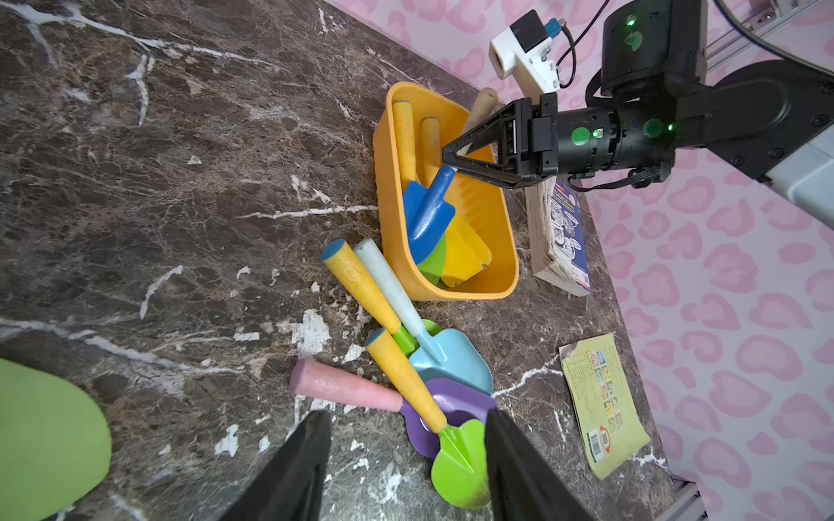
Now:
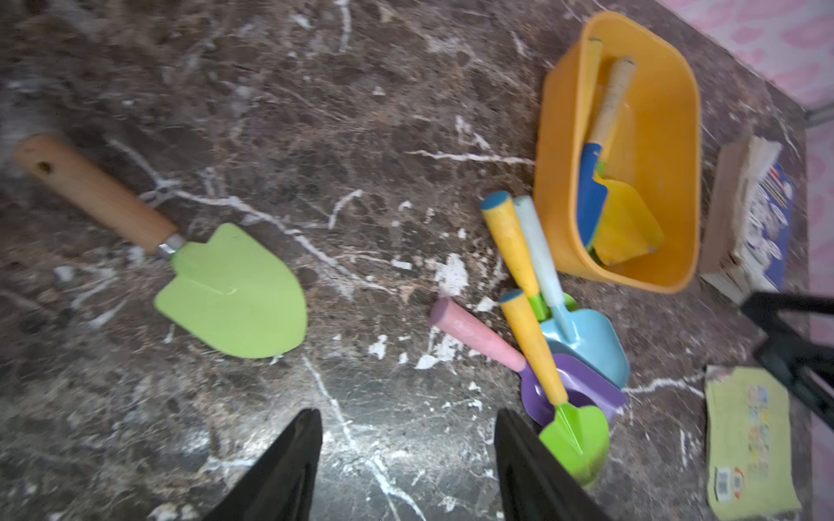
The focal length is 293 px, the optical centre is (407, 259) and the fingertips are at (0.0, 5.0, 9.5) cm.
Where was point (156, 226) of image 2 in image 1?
out of view
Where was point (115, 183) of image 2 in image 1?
out of view
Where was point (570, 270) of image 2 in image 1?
[423, 297]
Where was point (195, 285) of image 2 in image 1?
out of view
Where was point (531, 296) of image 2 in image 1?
[394, 332]
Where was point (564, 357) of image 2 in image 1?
[437, 382]
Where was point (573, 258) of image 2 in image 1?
[419, 287]
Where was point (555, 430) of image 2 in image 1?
[443, 458]
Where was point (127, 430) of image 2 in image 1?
out of view
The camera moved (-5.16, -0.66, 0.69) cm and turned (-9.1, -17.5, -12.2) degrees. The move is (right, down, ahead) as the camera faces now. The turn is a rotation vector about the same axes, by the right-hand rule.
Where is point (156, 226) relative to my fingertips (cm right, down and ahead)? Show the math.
Same point in image 1: out of view, so can't triangulate
Estimated depth: about 19.1 cm
Right of the camera: about -16.4 cm
Down from the camera: about -2.0 cm
From the fingertips = (right, down, depth) - fingertips = (-16.4, -2.0, 19.1) - (0.0, 5.0, 9.5) = (-16.4, -7.0, 9.6) cm
Would closing now pinch that exact spot? no
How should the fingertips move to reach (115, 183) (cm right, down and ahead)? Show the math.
Same point in image 1: out of view, so can't triangulate
Estimated depth: about 18.4 cm
Right of the camera: about -18.4 cm
Down from the camera: about -4.5 cm
From the fingertips = (right, down, depth) - fingertips = (-18.4, -4.5, 18.4) - (0.0, 5.0, 9.5) = (-18.4, -9.5, 8.9) cm
Would closing now pinch that exact spot? no
